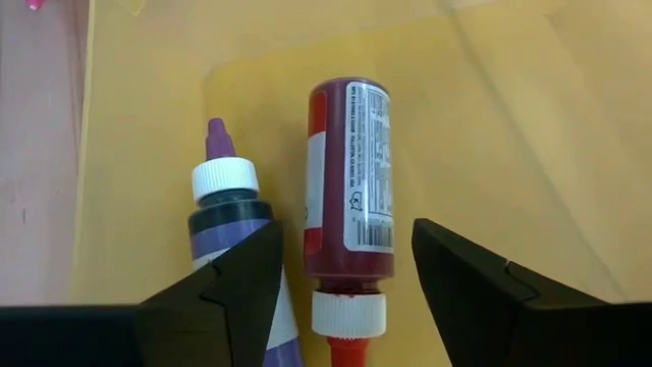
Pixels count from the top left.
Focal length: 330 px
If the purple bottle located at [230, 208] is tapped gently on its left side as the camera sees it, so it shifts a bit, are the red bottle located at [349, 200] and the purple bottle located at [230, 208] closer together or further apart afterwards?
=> closer together
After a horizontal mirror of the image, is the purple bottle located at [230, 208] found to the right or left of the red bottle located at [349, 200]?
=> right
